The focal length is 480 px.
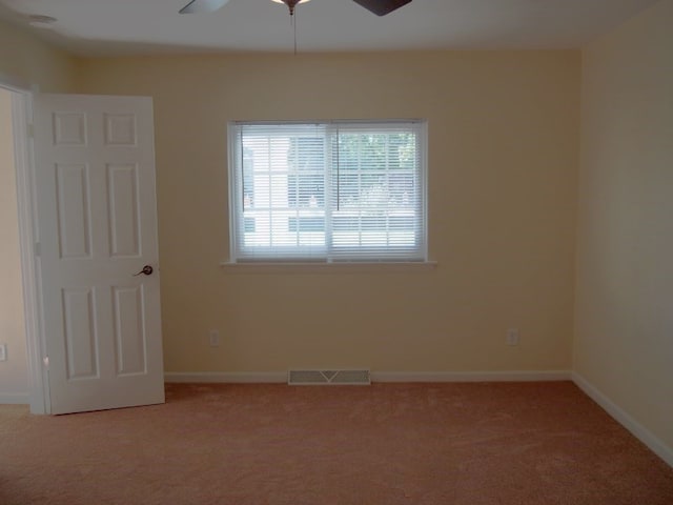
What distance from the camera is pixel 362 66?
3.55m

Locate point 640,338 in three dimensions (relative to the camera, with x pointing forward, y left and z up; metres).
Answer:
(2.82, -1.81, -0.51)

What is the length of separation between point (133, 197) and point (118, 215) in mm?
156

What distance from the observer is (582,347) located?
11.7 feet

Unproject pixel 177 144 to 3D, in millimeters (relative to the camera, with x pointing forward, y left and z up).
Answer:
(3645, 1222, 827)

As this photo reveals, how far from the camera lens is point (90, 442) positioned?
285 centimetres

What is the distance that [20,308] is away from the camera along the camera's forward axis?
3.43 m

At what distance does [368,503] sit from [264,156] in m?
2.50

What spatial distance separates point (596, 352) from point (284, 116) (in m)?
2.84

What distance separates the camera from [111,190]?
10.5 feet

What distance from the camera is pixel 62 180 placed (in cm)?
314

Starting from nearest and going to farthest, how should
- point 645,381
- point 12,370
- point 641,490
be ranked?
point 641,490
point 645,381
point 12,370

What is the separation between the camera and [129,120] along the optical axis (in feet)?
10.4

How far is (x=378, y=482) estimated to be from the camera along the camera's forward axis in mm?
2404

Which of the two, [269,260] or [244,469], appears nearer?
[244,469]

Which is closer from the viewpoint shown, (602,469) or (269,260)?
(602,469)

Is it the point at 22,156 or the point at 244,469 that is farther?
the point at 22,156

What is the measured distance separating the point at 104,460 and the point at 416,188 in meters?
2.72

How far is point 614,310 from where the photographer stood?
3125 millimetres

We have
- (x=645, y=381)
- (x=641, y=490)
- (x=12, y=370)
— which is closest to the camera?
(x=641, y=490)

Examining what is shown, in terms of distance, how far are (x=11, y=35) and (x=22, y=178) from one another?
869 mm

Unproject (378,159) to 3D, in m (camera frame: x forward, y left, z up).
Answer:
(3.64, -0.32, 0.71)

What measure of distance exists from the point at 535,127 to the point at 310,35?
5.87ft
